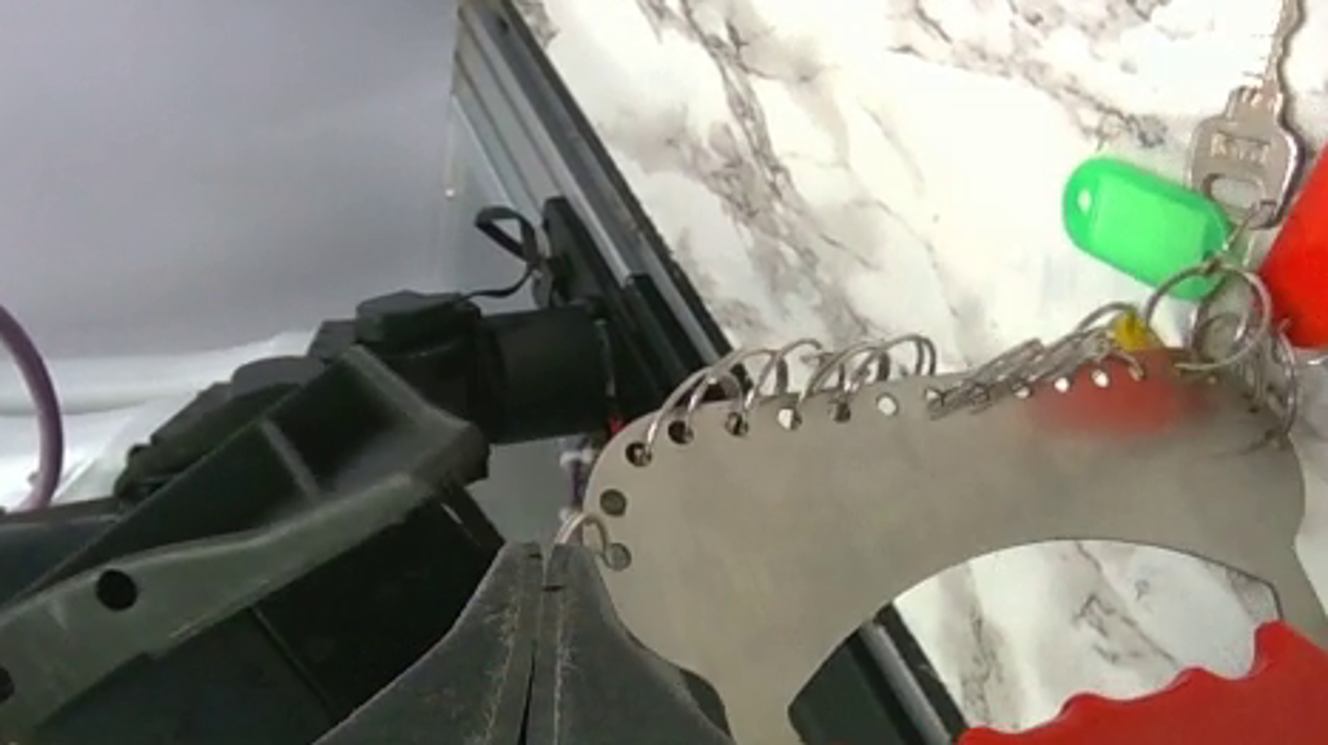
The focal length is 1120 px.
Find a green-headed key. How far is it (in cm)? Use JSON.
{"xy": [1147, 226], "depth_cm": 23.6}
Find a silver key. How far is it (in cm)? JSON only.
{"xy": [1244, 152], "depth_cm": 22.2}
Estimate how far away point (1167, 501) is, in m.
0.201
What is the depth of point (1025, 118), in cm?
27.6
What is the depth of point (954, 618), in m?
0.331
